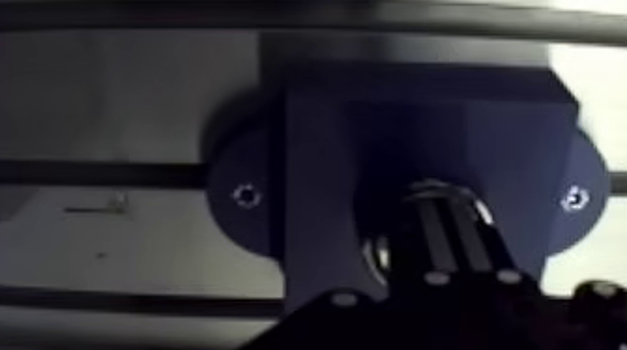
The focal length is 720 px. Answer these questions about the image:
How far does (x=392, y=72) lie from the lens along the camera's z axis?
0.185m

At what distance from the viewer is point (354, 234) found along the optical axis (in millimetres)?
188

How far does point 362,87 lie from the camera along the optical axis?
177 mm

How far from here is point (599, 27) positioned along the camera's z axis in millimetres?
193

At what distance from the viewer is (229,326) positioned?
24.0cm

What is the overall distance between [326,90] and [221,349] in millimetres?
115

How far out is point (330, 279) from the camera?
7.71 inches

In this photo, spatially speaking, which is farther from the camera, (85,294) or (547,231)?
(85,294)

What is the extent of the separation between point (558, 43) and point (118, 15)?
12.2 cm

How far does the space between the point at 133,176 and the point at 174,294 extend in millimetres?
44

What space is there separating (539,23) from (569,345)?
11.2cm

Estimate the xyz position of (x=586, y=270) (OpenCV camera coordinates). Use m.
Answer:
(0.092, 0.032, 0.229)

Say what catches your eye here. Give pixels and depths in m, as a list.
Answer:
- dark blue housing (459,139): 0.176 m

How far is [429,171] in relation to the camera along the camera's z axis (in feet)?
0.591

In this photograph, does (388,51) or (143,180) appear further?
(143,180)

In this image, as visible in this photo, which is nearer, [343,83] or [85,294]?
[343,83]

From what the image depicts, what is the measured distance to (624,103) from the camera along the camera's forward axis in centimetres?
19.9

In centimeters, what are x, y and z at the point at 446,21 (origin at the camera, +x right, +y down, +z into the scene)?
(3.6, -4.2, 19.1)
